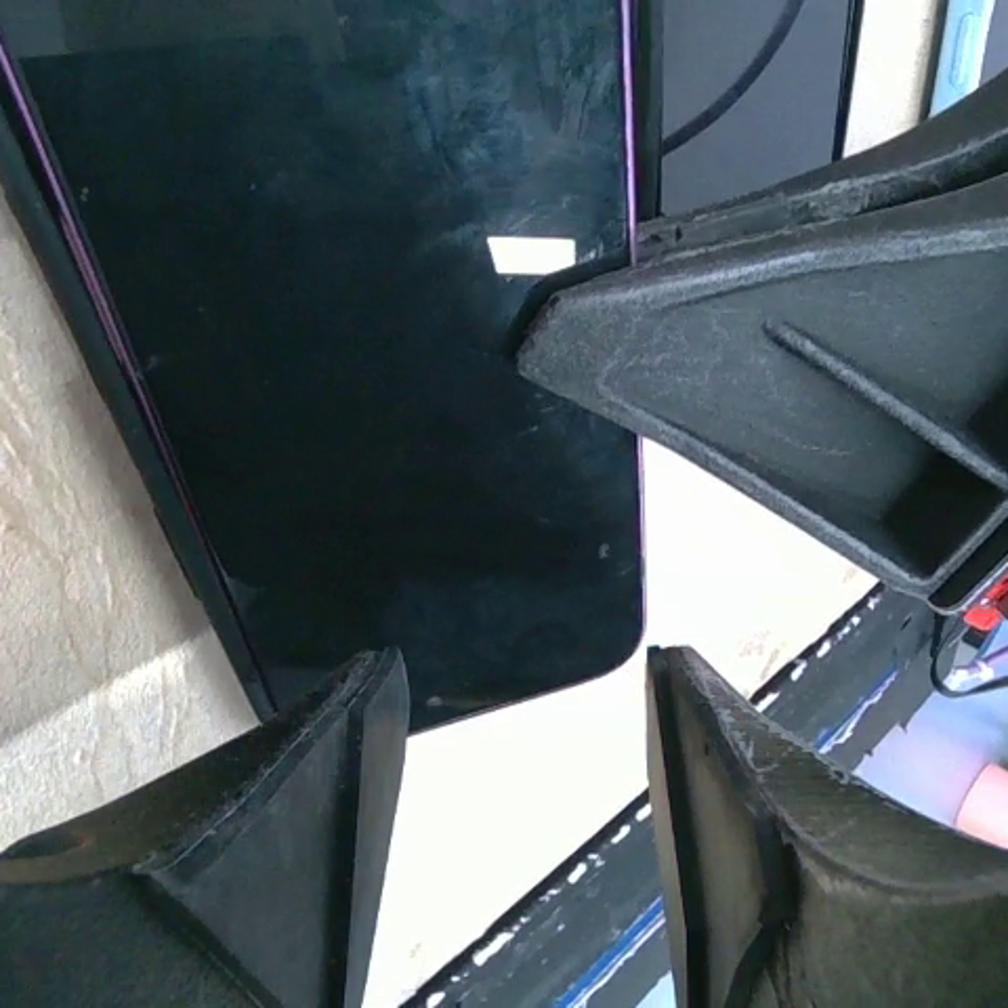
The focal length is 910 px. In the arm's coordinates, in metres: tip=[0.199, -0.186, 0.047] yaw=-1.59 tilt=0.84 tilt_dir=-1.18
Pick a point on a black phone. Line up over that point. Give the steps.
Black phone: pixel (311, 177)
Going straight down, the gripper lands at: (463, 621)
Error right in the image ≈ -0.016 m
Error up in the image ≈ 0.076 m
Image right, in the arm's axes = (cos(yaw), sin(yaw)) = (cos(-1.59), sin(-1.59)) = (-0.019, -1.000)
Image up, in the arm's axes = (-sin(yaw), cos(yaw)) = (1.000, -0.019)
Move = error right × image right + error up × image up = -0.016 × (-0.019, -1.000) + 0.076 × (1.000, -0.019) = (0.076, 0.015) m
Goal = tip + move = (0.199, -0.186) + (0.076, 0.015) = (0.275, -0.171) m
Distance to move = √(0.076² + 0.015²) = 0.077 m
Lined up to begin with (within 0.02 m)? 0.077 ≥ 0.02, so no
